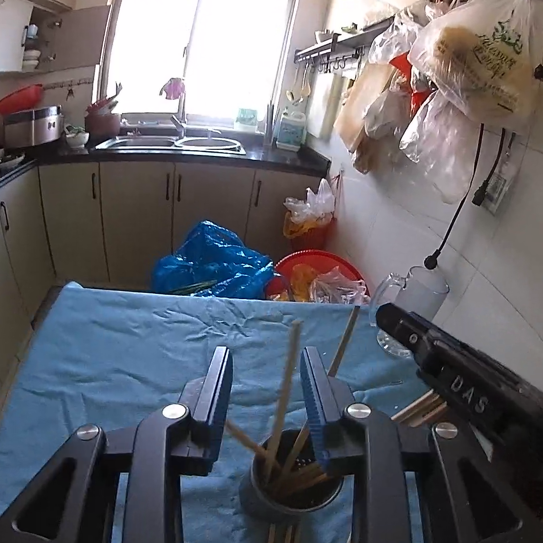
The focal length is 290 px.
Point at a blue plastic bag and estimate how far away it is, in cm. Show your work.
Pixel: (212, 262)
Edges: (166, 256), (272, 262)
Span in pixels = √((272 - 166)² + (262 - 256)²) = 106 px
Actual span ≈ 29.6 cm
Depth = focal length × actual span / span in pixels = 290 × 29.6 / 106 = 81.0 cm
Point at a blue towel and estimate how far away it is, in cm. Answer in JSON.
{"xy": [109, 358], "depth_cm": 37.0}
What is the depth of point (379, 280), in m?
0.916
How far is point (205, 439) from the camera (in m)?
0.073
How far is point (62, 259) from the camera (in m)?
1.342
